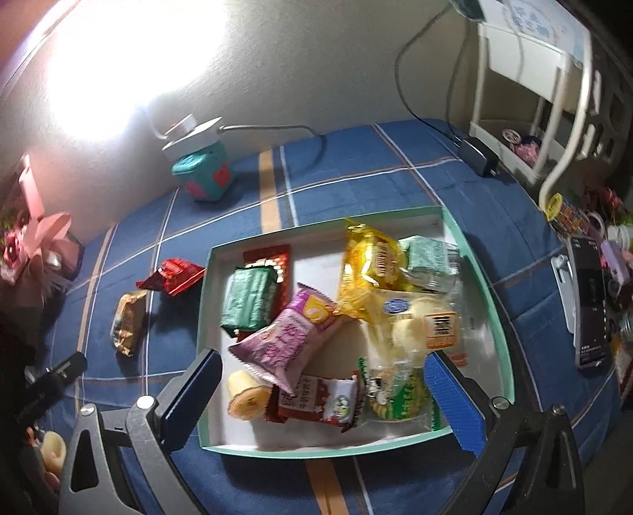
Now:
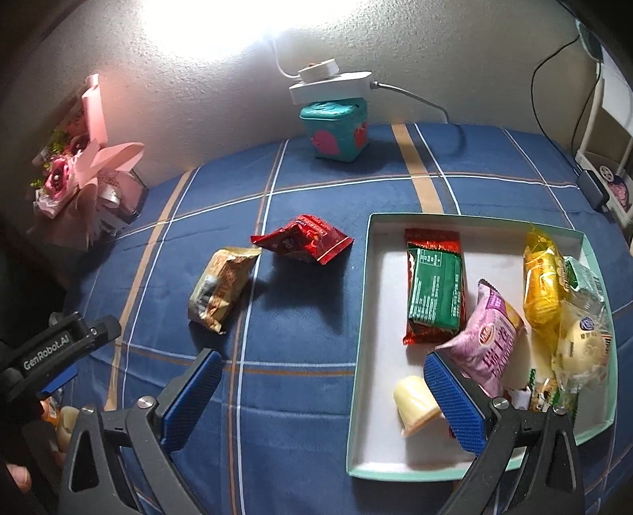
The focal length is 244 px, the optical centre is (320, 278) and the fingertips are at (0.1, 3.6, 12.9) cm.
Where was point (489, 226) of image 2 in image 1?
[314, 232]
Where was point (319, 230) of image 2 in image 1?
[175, 269]
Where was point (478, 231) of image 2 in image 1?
[309, 238]
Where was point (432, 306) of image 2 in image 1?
[237, 314]
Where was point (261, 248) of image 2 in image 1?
[146, 290]
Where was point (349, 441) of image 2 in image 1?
[199, 424]
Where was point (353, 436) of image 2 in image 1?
[207, 422]
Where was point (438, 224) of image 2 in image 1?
[268, 242]
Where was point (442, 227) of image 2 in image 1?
[273, 244]
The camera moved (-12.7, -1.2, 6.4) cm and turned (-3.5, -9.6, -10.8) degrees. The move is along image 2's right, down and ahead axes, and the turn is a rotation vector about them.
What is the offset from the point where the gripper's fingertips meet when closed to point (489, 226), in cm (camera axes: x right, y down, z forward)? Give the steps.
Same point in image 1: (314, 232)
Lens distortion: too large to triangulate
Estimated depth ≈ 20.9 cm
Right of the camera ≈ 17.9 cm
Down from the camera ≈ -5.5 cm
From the fingertips = (right, down, depth) − fingertips = (17.9, -5.5, 20.9) − (0.1, 3.6, 12.9) = (17.8, -9.1, 8.0) cm
If I closed now, would that point be between the fingertips? no
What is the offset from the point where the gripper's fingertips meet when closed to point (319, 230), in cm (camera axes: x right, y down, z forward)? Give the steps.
Same point in image 1: (175, 269)
Lens distortion: too large to triangulate
Estimated depth ≈ 22.8 cm
Right of the camera ≈ -0.2 cm
Down from the camera ≈ -4.6 cm
From the fingertips = (right, down, depth) − fingertips = (-0.2, -4.6, 22.8) − (0.1, 3.6, 12.9) = (-0.3, -8.2, 9.9) cm
If I closed now, would that point be between the fingertips? no
